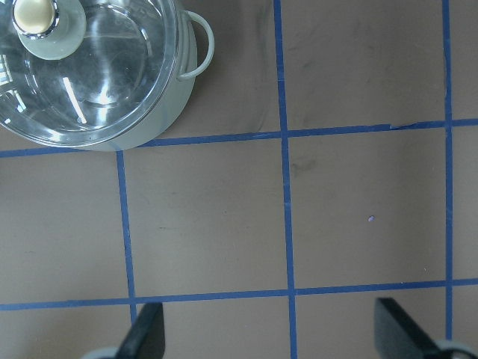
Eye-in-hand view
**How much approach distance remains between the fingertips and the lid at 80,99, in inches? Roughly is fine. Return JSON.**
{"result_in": 11}

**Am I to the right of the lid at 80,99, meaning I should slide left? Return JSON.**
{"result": true}

